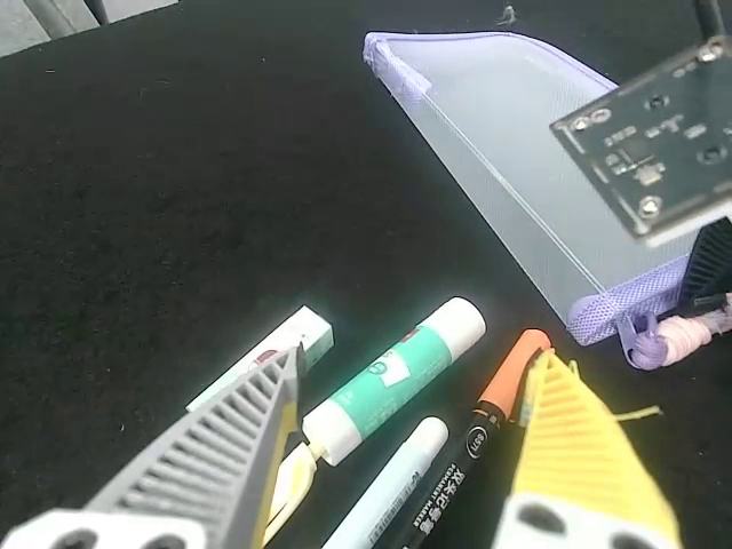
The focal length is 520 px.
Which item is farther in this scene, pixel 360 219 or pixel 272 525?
pixel 360 219

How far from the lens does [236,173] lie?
11.50 inches

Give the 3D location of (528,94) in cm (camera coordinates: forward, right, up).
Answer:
(32.2, 10.9, 10.7)

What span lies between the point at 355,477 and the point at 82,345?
131 millimetres

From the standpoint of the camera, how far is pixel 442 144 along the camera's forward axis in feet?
0.980

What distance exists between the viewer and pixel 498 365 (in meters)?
0.215

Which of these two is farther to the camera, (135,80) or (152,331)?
(135,80)

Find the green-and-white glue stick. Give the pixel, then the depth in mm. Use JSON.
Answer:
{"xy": [395, 378], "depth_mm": 197}

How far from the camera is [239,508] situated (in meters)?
0.080

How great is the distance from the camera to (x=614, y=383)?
0.687ft

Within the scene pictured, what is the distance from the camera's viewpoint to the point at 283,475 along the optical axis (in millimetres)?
182

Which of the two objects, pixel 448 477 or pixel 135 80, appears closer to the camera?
pixel 448 477

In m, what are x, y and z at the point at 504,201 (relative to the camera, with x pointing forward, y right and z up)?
(0.269, 0.079, 0.034)

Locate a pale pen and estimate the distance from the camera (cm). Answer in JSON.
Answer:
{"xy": [389, 486], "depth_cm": 17.8}

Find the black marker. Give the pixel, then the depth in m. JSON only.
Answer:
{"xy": [480, 423], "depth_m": 0.191}

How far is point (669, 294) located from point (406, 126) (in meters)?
0.171

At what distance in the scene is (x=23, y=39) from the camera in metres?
0.506

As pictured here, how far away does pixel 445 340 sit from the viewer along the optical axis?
0.677 ft

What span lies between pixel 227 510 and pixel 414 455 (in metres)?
0.119

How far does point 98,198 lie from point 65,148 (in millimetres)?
54

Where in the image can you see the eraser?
[267, 351]
